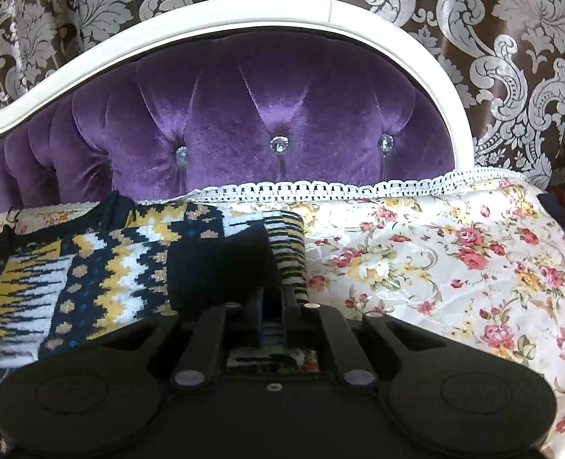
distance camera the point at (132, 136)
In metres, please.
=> The point at (132, 136) sits about 0.236 metres away.
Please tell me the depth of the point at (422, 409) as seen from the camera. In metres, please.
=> Around 0.043 metres.
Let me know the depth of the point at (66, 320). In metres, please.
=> Approximately 0.126 metres.
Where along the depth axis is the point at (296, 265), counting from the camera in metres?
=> It's about 0.146 metres away.
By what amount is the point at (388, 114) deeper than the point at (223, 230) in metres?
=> About 0.042 metres.
